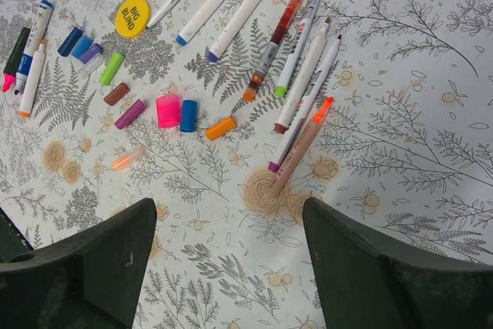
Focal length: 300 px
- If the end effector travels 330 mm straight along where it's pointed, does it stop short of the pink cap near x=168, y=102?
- nope
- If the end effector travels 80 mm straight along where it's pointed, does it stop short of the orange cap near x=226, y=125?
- yep
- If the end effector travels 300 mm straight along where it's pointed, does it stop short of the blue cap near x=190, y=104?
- nope
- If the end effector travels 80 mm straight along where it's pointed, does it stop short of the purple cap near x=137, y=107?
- yep
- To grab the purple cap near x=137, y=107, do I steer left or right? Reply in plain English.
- left
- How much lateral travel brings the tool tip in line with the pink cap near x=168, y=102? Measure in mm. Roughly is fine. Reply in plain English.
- 64 mm left.
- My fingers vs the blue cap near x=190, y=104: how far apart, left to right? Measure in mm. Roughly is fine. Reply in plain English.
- Should be 40 mm left.
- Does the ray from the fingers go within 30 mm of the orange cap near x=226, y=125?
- nope
